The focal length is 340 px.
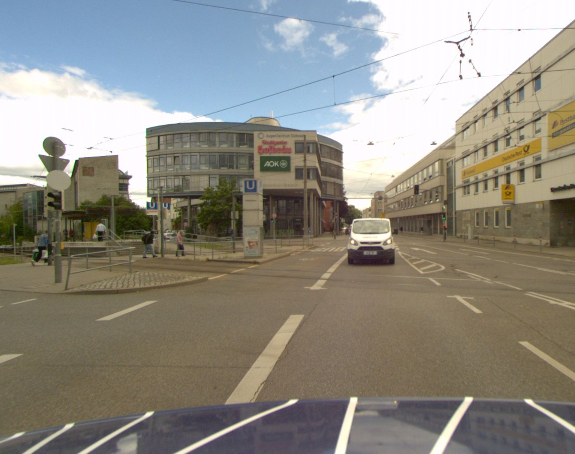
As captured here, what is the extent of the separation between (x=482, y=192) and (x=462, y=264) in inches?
940

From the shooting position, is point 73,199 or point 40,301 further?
point 73,199

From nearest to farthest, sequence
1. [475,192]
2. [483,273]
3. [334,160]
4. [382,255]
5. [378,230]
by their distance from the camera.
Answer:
[483,273] < [382,255] < [378,230] < [475,192] < [334,160]

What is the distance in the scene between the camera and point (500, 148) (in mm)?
28923

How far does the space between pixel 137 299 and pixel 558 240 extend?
1028 inches

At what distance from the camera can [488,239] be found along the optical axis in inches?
1245

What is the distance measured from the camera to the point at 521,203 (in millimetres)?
25357

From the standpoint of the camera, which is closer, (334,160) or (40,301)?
(40,301)

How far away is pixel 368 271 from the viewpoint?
12.0 m

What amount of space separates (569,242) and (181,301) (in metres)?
26.1

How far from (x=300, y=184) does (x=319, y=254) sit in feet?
86.6

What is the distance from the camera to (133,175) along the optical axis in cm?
8114

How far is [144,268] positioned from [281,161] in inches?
1279

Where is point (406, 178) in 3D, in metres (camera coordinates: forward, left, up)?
(71.78, -26.80, 10.73)

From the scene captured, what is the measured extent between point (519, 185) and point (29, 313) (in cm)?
3093

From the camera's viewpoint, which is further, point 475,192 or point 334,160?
point 334,160

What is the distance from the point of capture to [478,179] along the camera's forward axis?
34483 millimetres

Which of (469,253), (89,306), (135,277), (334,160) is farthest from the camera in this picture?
(334,160)

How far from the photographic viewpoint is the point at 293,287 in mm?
9518

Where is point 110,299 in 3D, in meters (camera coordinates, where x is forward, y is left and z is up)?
(9.10, 4.03, -1.73)

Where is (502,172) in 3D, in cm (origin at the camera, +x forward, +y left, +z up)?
(2857, -2022, 515)

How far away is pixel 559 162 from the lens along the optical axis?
20.4 metres

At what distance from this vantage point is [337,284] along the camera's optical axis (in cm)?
955
